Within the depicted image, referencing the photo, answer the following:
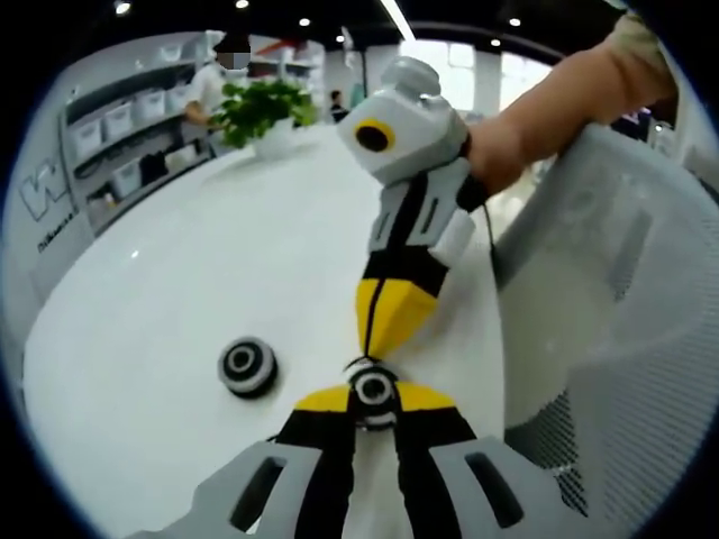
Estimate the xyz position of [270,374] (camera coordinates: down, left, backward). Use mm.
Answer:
(63, 63, -135)

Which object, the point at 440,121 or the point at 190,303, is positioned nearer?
the point at 440,121

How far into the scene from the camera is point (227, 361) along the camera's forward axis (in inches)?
5.28

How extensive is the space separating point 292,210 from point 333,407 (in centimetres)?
31.4

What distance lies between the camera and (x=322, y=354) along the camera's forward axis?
16.2 cm

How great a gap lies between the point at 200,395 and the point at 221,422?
0.100 feet

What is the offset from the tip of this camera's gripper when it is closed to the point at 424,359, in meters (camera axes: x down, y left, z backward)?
(-0.001, -0.035, -0.040)

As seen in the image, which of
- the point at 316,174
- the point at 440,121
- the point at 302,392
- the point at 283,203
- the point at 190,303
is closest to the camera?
the point at 440,121

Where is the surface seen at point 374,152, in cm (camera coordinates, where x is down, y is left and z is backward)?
(-8.4, -0.5, -14.6)

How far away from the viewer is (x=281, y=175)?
1.641 feet

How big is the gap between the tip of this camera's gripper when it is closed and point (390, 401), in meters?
0.013

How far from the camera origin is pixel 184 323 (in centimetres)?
18.0

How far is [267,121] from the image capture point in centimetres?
55.9

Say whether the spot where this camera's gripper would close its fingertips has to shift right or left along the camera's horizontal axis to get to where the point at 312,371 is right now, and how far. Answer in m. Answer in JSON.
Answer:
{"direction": "left", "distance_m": 0.041}

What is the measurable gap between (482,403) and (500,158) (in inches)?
7.10

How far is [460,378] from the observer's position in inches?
5.59

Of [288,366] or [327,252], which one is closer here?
[288,366]

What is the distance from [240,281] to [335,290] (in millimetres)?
104

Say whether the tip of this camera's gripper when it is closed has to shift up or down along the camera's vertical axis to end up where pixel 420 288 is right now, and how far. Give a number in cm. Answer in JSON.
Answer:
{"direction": "up", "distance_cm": 5.2}

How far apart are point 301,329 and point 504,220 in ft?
6.869

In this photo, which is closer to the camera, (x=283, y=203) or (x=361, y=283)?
(x=361, y=283)

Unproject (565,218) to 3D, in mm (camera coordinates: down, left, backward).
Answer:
(-58, -196, -172)

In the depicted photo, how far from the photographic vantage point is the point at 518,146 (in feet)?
0.499

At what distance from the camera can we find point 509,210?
6.454 ft

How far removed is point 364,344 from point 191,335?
0.163m

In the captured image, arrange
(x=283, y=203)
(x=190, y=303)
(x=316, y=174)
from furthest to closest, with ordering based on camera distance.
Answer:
(x=316, y=174) > (x=283, y=203) > (x=190, y=303)

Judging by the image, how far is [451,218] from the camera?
0.123 metres
